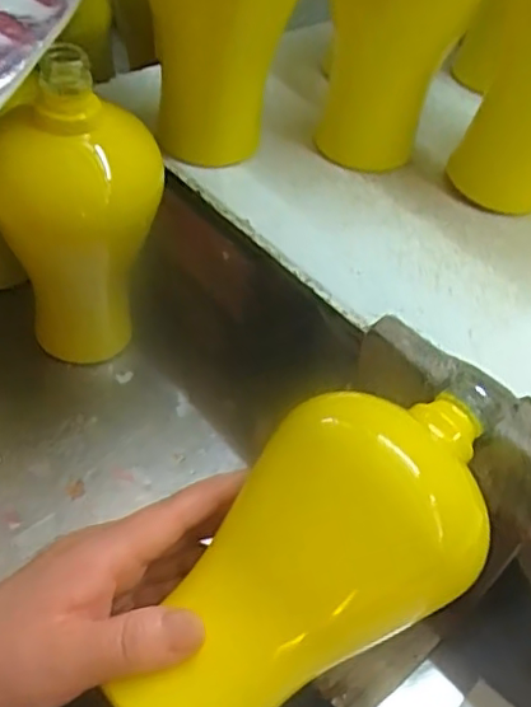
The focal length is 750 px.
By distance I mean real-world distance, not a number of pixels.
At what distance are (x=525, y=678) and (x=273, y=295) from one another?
28.1 cm

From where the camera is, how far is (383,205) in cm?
51.1

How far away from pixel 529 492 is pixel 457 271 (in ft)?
0.543

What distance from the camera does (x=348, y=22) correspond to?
47.3 centimetres

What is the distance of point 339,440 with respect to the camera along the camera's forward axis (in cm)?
32.3

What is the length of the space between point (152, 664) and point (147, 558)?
1.97 inches

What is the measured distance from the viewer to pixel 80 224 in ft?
1.471

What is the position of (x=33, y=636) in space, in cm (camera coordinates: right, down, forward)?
(-9.1, 11.1, 28.2)

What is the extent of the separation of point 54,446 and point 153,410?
74mm

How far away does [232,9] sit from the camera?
451 mm

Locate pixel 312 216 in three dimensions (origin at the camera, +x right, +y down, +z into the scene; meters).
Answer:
(0.029, -0.086, 0.493)

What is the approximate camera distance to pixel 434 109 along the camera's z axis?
584mm

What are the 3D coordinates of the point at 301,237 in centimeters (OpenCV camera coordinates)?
(2.1, -7.1, 48.0)

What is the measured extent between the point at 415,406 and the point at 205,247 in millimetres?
211

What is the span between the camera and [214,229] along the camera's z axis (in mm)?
497

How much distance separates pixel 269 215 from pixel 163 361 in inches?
5.26

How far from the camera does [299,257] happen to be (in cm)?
46.9

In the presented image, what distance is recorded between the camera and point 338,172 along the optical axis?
53.1 cm
